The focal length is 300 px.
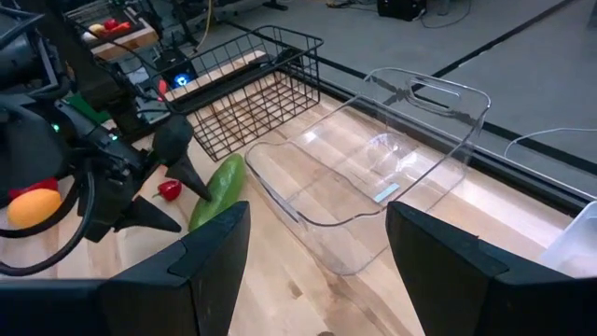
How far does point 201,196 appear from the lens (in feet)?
1.289

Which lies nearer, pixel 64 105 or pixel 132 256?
pixel 64 105

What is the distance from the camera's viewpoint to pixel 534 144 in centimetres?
149.7

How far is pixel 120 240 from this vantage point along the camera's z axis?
1.461 ft

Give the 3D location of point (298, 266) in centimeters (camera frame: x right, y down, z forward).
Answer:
(0.2, 11.4, 34.7)

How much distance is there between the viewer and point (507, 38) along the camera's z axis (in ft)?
7.622

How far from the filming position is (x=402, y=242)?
3.95 inches

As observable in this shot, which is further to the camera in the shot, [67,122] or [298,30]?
[298,30]

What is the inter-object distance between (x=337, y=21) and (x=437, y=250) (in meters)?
3.819

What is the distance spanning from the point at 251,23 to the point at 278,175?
4.209 meters

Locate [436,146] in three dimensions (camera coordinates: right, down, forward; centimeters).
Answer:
(19.7, -3.0, 42.9)

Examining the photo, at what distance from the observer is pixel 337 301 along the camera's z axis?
0.308 metres

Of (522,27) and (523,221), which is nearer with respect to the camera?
(523,221)

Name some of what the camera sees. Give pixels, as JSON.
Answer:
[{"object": "clear bin", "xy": [374, 168]}]

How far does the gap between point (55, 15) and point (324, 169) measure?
482mm

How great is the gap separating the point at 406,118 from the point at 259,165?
0.241 metres

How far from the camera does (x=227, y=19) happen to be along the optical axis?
4247mm

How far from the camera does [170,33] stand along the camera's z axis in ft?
12.053
